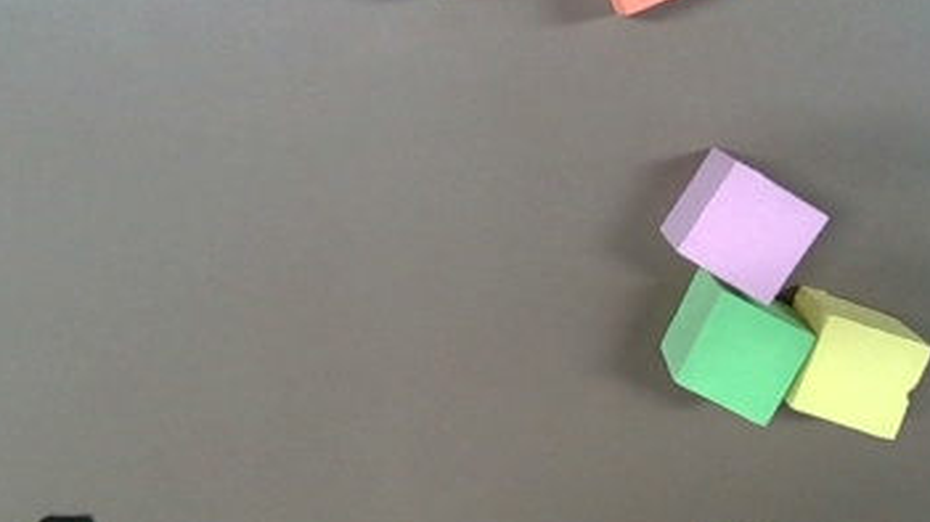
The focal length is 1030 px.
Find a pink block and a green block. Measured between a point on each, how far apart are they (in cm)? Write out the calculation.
Pink block: pixel (740, 226), depth ≈ 56.0 cm
Green block: pixel (735, 351), depth ≈ 57.4 cm
Offset across the image ≈ 7.0 cm
Depth offset = 57.4 − 56.0 = 1.4 cm
Straight-line distance = √(offset across the image² + depth offset²) = √(7.0² + 1.4²) = 7.1 cm
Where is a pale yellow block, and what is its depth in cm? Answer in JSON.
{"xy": [865, 366], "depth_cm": 56.8}
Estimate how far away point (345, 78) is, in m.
0.61
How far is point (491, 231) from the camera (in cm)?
62.7
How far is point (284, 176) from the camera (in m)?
0.62
